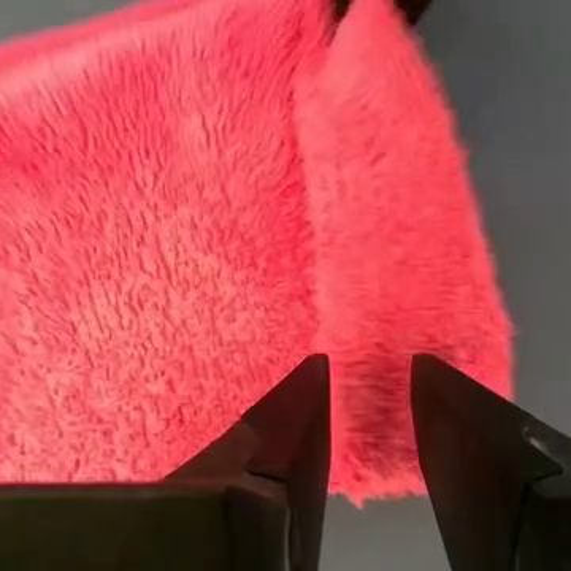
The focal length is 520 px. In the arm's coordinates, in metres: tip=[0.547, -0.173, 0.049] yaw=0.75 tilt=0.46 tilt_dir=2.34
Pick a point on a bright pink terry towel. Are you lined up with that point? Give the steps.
Bright pink terry towel: pixel (143, 208)
Spot straight below the gripper: (358, 371)
Offset right in the picture ≈ -0.058 m
Offset up in the picture ≈ 0.045 m
Picture right, in the arm's axes = (cos(yaw), sin(yaw)) = (cos(0.75), sin(0.75)) = (0.732, 0.682)
Picture up, in the arm's axes = (-sin(yaw), cos(yaw)) = (-0.682, 0.732)
Move = offset right × picture right + offset up × picture up = -0.058 × (0.732, 0.682) + 0.045 × (-0.682, 0.732) = (-0.073, -0.007) m
Goal = tip + move = (0.547, -0.173) + (-0.073, -0.007) = (0.474, -0.180) m
Distance to move = √((-0.073)² + (-0.007)²) = 0.073 m
Lined up (within 0.02 m)? 0.073 ≥ 0.02, so no
